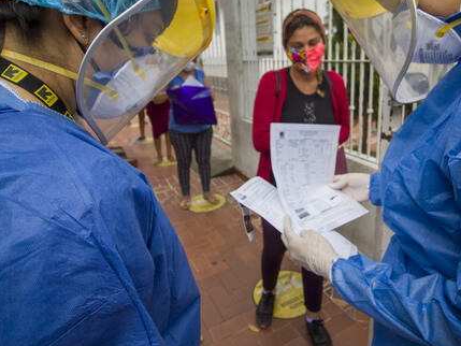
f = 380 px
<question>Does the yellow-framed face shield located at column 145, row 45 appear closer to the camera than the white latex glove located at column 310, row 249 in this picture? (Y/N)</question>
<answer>Y</answer>
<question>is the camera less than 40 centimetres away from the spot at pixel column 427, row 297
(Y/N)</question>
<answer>N</answer>
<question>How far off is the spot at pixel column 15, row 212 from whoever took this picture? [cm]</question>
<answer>39.3</answer>
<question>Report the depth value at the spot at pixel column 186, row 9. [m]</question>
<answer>0.610</answer>
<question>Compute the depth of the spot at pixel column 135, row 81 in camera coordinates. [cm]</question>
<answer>61.8</answer>
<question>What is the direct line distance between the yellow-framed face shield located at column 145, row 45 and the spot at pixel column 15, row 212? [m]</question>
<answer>0.308</answer>
